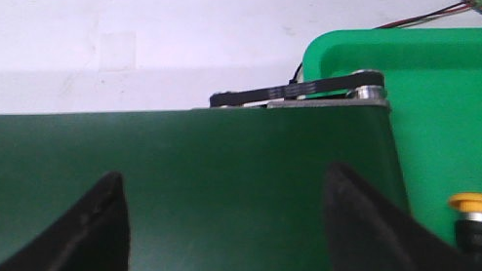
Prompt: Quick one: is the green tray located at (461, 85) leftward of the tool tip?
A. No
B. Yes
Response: A. No

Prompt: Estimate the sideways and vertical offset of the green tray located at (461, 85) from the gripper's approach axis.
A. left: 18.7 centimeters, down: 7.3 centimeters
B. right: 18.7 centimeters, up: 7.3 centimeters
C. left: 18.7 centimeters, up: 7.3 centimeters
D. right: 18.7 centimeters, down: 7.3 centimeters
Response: D. right: 18.7 centimeters, down: 7.3 centimeters

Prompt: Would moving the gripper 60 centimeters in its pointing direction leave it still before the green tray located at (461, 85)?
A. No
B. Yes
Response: A. No

